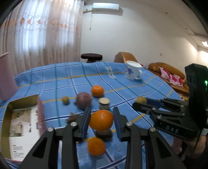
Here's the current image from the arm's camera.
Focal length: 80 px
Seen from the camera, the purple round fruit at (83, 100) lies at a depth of 212 millimeters.
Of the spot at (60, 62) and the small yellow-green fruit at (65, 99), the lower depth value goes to the small yellow-green fruit at (65, 99).
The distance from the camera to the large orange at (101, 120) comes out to 106 millimeters.
